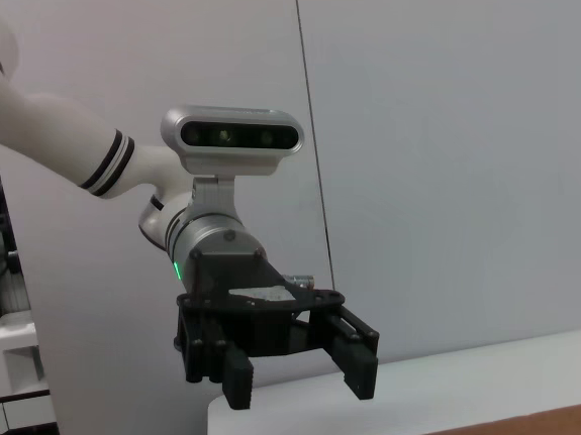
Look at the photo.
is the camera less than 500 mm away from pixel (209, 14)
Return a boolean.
False

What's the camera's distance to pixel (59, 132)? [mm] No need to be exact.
About 561 mm.

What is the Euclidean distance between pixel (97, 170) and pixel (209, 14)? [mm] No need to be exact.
About 362 mm.

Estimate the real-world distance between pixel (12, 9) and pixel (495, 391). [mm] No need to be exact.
About 825 mm.

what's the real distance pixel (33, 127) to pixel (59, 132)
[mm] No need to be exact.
About 22 mm.

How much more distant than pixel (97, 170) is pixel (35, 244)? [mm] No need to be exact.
About 295 mm.

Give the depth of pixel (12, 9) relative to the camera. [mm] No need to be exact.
About 828 mm.

